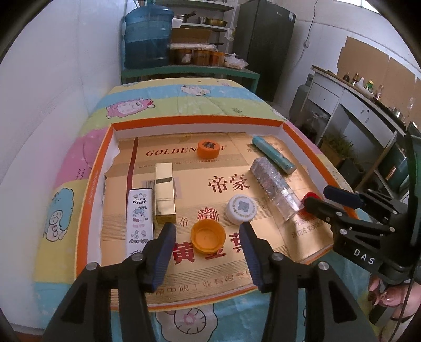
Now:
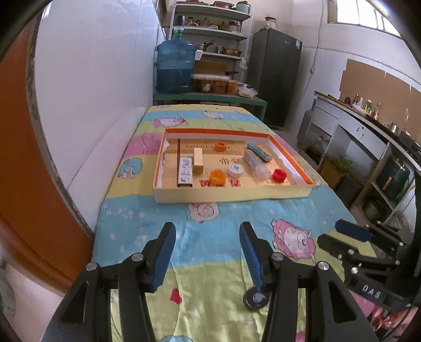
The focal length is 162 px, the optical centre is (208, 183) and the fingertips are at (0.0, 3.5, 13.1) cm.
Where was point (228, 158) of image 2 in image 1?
[224, 177]
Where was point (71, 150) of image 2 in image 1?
out of view
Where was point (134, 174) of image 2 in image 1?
[61, 229]
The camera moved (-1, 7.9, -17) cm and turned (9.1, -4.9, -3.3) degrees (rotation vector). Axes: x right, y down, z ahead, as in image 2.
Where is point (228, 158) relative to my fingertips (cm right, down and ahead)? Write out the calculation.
Same point in image 1: (224, 177)
Lens distortion: small
Corrected for the turn = (224, 177) rotated by (-9.1, 4.9, 3.3) degrees = (238, 204)
Parallax in y = 204 - 158 = 46 px
Pixels from centre = 204 - 183 = 21 px
Depth = (focal length × move down - pixels from centre × move ahead) / parallax = (162 × 7.9 - 21 × (-17)) / 46 = (1279.8 - (-357)) / 46 = 1636.8 / 46 = 35.6 cm
Right of the camera = (x - centre x) × depth / focal length = (228 - 208) × 35.6 / 162 = 4.4 cm
Down from the camera = (y - centre y) × depth / focal length = (158 - 183) × 35.6 / 162 = -5.5 cm
From the fingertips = (right, down, depth) - fingertips = (4.4, -5.5, 35.6) - (0.0, 3.5, 13.1) = (4.4, -9.0, 22.5) cm
Would closing now pinch that exact spot? no
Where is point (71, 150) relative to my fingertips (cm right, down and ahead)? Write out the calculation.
Same point in image 1: out of view, so can't triangulate
Depth ≈ 14.8 cm
Right of the camera ≈ -17.4 cm
Down from the camera ≈ -4.3 cm
From the fingertips = (right, down, depth) - fingertips = (-17.4, -4.3, 14.8) - (0.0, 3.5, 13.1) = (-17.4, -7.8, 1.7) cm
Would closing now pinch that exact spot? no
